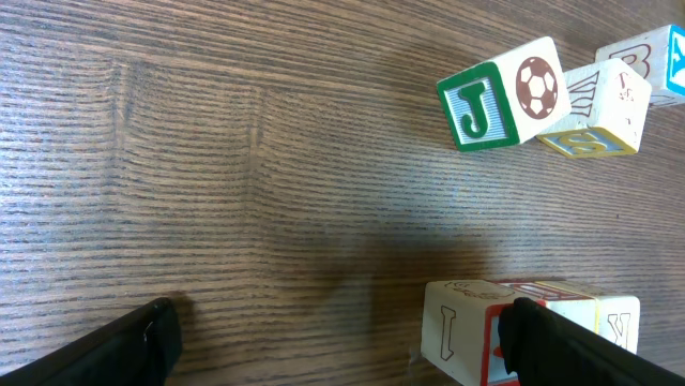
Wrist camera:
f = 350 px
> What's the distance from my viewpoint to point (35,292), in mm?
Around 86 millimetres.
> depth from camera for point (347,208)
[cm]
It's 12.1 centimetres away.
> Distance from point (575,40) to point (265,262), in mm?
It's about 183 millimetres.
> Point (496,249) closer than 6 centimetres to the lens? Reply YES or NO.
NO
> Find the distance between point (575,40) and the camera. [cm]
It's about 17.3 centimetres away.
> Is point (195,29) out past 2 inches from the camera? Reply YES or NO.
YES
